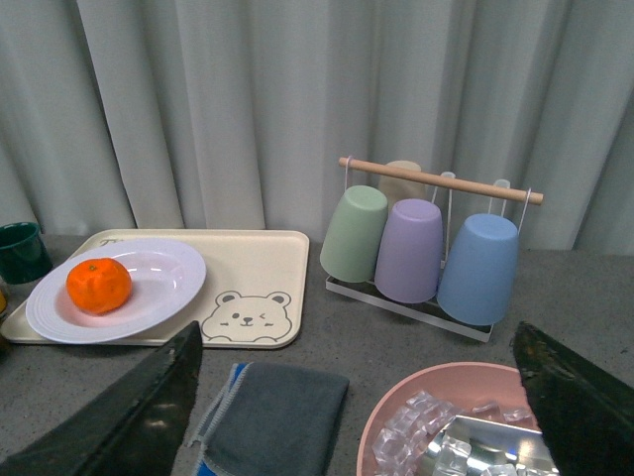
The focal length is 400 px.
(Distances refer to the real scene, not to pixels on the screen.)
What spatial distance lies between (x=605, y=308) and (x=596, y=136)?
0.248 meters

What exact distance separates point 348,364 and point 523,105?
0.434m

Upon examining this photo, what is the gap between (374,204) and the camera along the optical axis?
1.498 ft

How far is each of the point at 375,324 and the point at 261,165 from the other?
32.2 cm

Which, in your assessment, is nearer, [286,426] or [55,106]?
[286,426]

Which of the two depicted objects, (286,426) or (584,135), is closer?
(286,426)

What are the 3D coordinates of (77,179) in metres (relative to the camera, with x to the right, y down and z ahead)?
(-0.400, -0.105, 0.653)

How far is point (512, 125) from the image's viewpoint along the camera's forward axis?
0.570 metres

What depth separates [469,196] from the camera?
541 millimetres

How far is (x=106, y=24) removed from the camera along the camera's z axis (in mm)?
505

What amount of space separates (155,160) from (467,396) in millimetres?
547

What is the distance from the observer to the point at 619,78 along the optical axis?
0.524 m

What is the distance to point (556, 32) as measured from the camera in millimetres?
529

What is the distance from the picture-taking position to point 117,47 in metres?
0.521

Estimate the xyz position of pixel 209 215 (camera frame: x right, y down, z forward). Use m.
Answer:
(-0.188, -0.047, 0.686)

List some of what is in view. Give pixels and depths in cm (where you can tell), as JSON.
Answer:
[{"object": "pink ice bowl", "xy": [396, 411], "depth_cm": 31.1}, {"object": "cup rack", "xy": [408, 309]}]

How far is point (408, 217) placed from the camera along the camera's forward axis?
0.424 m

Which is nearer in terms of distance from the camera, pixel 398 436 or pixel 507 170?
pixel 398 436
